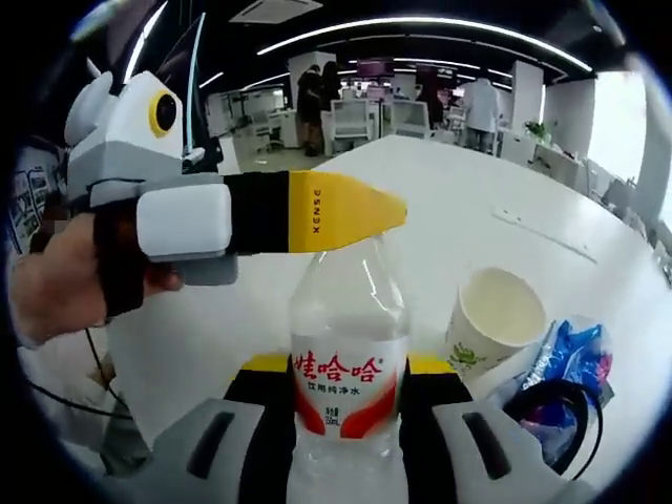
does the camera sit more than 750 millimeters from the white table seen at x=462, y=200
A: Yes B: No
B
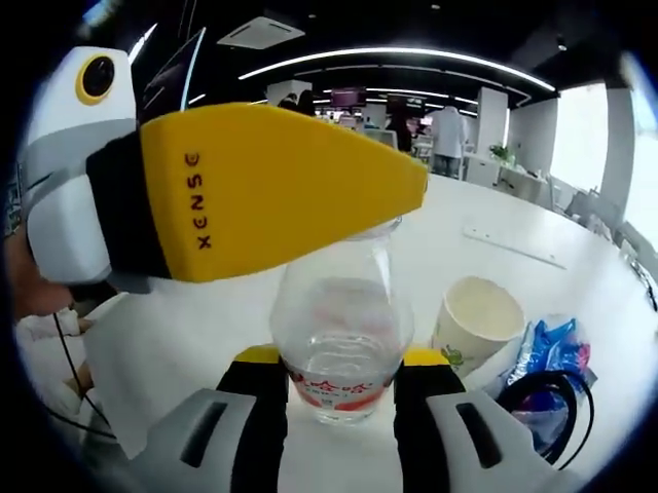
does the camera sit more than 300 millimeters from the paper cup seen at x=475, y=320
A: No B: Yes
A
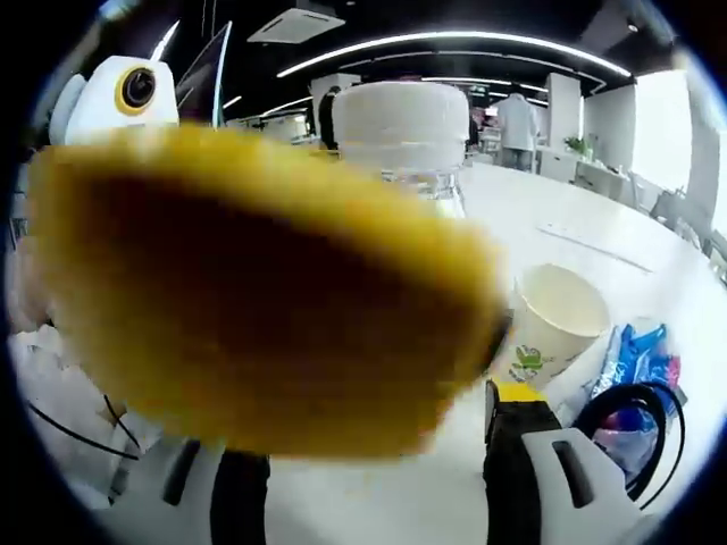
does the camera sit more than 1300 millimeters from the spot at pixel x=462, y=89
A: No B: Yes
B
